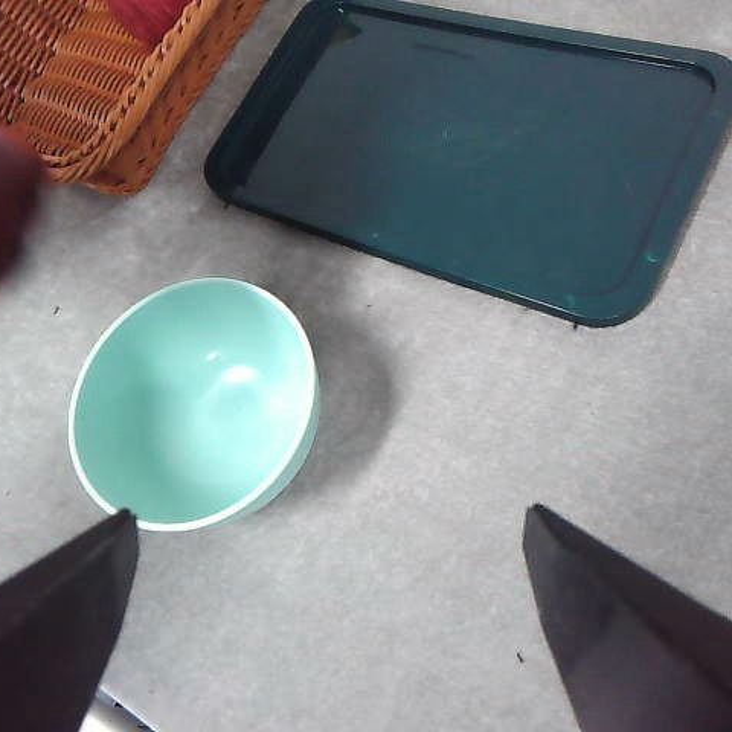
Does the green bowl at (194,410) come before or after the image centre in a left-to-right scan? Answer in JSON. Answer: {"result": "before"}
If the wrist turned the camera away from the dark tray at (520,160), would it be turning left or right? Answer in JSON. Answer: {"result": "left"}
